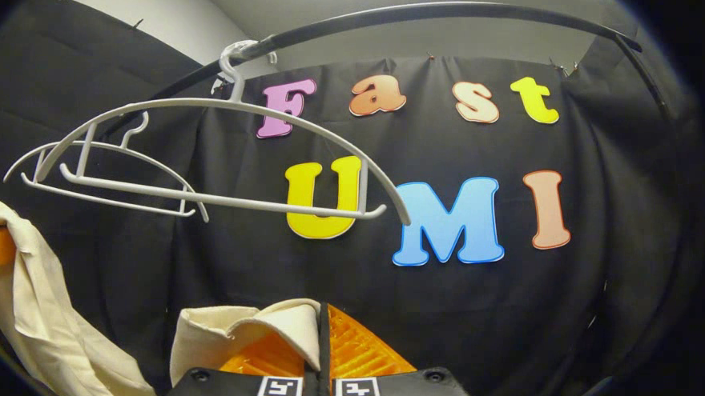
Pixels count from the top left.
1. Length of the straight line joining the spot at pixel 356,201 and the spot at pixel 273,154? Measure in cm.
About 40.0 cm
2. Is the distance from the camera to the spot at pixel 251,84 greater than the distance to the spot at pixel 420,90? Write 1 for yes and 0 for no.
1
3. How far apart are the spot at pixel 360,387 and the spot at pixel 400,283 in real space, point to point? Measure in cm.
About 71.3 cm
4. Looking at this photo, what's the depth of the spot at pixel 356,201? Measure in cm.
About 84.9 cm
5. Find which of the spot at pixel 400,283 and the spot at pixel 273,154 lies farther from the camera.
The spot at pixel 273,154
